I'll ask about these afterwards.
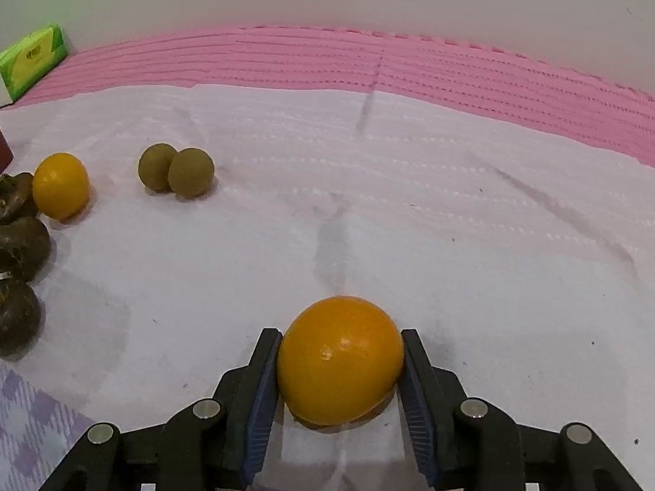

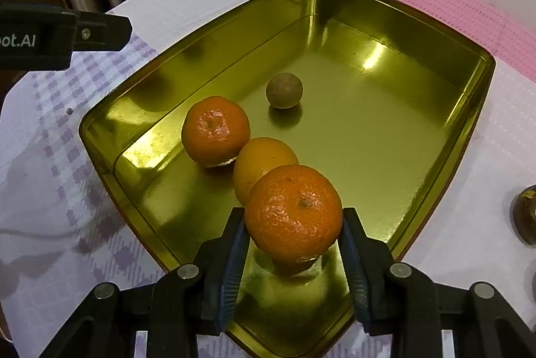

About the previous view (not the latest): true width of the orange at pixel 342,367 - 0.037 m
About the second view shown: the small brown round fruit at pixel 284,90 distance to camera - 0.188 m
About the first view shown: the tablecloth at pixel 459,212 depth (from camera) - 0.170 m
